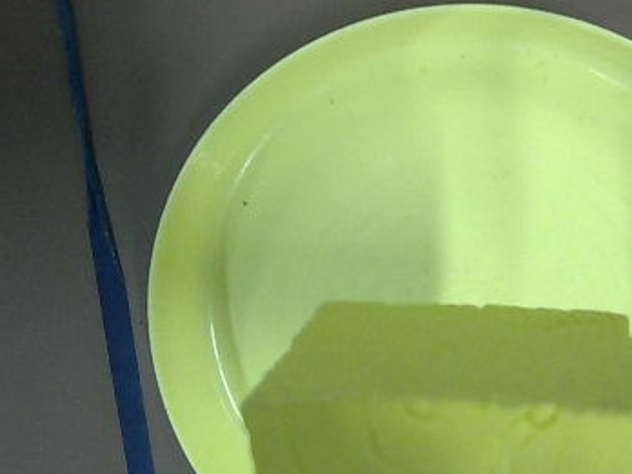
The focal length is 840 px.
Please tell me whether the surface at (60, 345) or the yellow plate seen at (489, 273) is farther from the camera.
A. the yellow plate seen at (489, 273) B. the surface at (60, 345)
B.
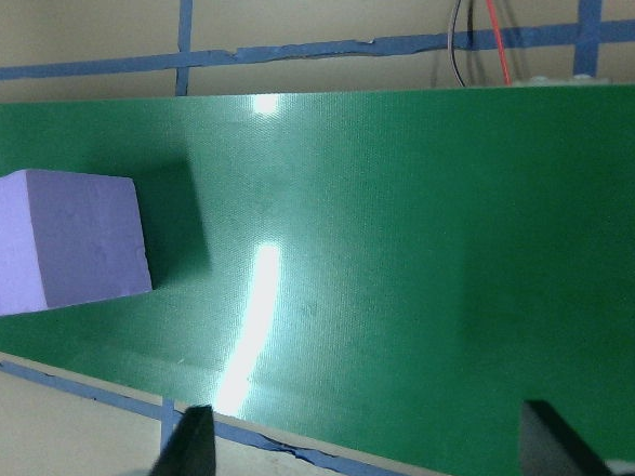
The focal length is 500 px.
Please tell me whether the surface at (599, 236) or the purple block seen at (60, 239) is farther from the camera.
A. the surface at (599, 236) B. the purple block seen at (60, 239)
B.
